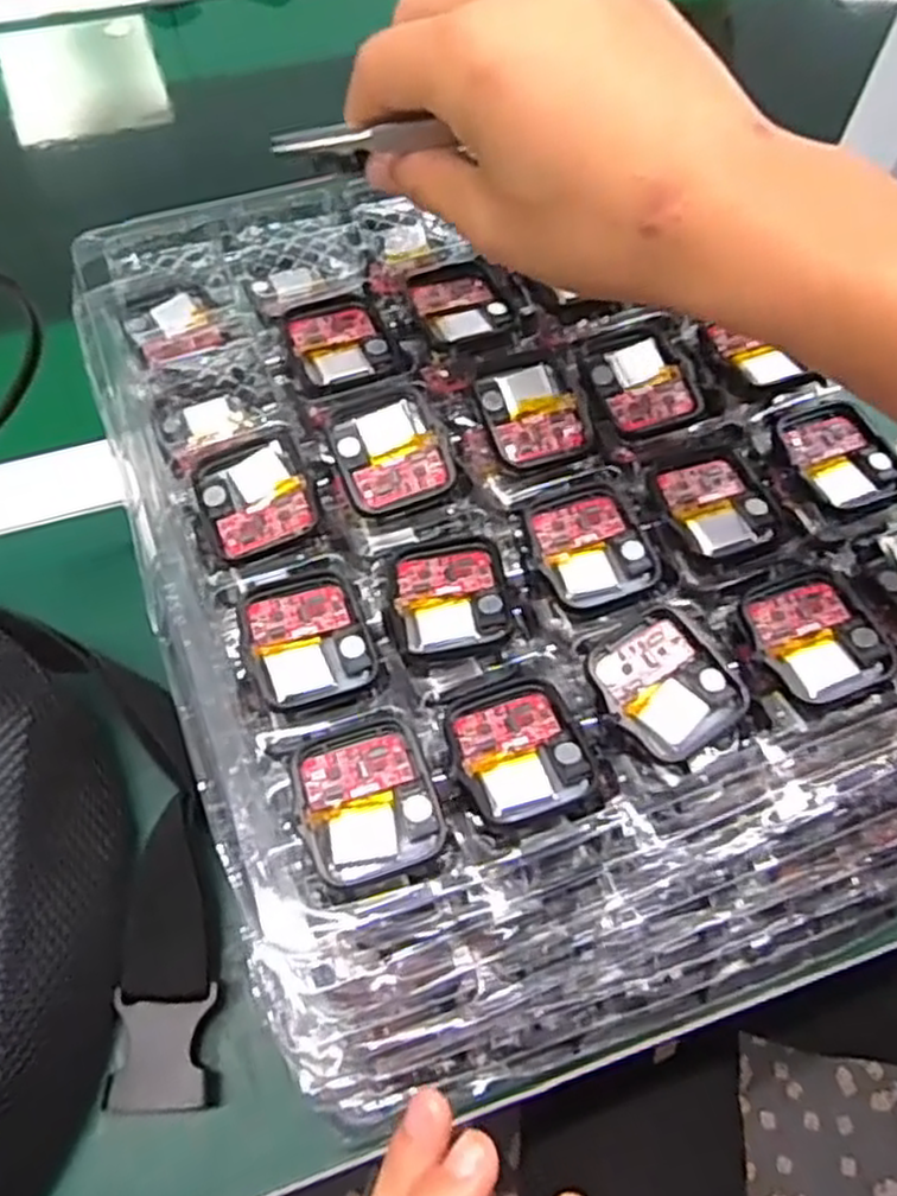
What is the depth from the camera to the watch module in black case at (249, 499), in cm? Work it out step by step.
Edge pixels: (202, 523), (306, 477)
True size across the line of sight ≈ 3.8 cm
Size in the image = √((306 - 202)² + (523 - 477)²) = 114 px
Focal length ≈ 870 px
Depth = focal length × true size / size in the image = 870 × 3.8 / 114 = 29.0 cm
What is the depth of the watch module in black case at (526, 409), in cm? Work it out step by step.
Edge pixels: (514, 368), (552, 464)
True size across the line of sight ≈ 3.6 cm
Size in the image = √((552 - 514)² + (464 - 368)²) = 103 px
Depth = focal length × true size / size in the image = 870 × 3.6 / 103 = 30.4 cm
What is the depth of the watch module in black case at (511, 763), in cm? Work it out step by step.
Edge pixels: (501, 692), (542, 817)
True size across the line of sight ≈ 3.9 cm
Size in the image = √((542 - 501)² + (817 - 692)²) = 132 px
Depth = focal length × true size / size in the image = 870 × 3.9 / 132 = 25.7 cm
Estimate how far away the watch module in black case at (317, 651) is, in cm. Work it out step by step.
Edge pixels: (288, 584), (327, 702)
True size across the line of sight ≈ 3.9 cm
Size in the image = √((327 - 288)² + (702 - 584)²) = 124 px
Depth = focal length × true size / size in the image = 870 × 3.9 / 124 = 27.4 cm
